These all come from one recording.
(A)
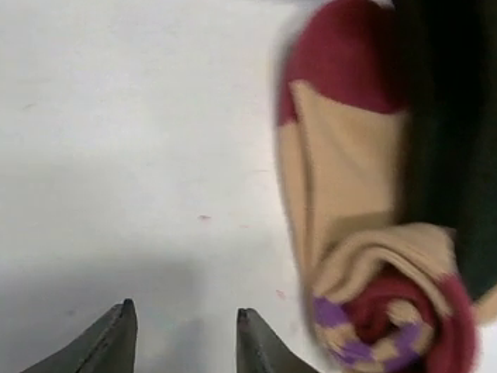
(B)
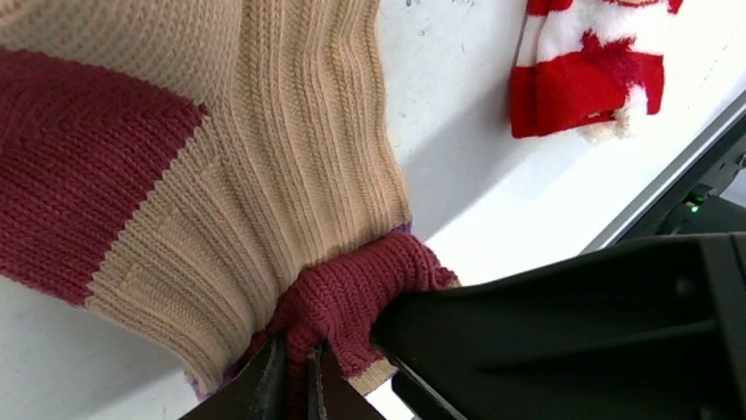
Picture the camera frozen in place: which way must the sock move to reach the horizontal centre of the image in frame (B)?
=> left
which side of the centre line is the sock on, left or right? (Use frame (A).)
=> right
